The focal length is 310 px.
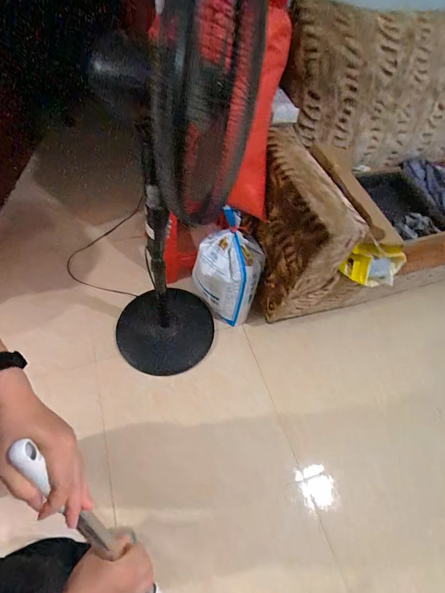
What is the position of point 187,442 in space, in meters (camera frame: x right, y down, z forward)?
(-0.120, 0.508, 1.073)

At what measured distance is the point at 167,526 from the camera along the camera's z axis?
37.40 inches

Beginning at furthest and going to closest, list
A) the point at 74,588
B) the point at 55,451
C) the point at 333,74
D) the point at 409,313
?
the point at 409,313, the point at 333,74, the point at 74,588, the point at 55,451

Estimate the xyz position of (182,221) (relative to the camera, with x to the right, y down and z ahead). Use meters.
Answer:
(-0.159, -0.297, 1.217)

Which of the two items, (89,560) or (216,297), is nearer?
(89,560)

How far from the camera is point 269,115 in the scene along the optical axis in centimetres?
100.6

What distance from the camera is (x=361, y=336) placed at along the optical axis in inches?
54.87

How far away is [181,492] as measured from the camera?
3.276ft

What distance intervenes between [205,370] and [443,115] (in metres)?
1.398

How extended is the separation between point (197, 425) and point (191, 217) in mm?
766

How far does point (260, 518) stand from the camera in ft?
3.206

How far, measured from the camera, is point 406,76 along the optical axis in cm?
109.4

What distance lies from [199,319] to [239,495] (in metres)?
0.670

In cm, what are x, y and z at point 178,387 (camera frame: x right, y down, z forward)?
(-16.8, 34.9, 117.8)

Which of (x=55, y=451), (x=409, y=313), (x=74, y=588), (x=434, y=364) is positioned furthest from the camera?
(x=409, y=313)

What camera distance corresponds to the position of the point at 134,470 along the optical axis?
3.335ft

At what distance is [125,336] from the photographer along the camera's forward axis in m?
1.306

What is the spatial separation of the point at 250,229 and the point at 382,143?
0.661 meters

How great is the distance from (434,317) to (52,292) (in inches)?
67.81

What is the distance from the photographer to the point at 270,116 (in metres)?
1.014

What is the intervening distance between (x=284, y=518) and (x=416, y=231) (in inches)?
42.64

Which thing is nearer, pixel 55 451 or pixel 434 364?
pixel 55 451

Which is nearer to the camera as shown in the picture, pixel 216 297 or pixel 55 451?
pixel 55 451
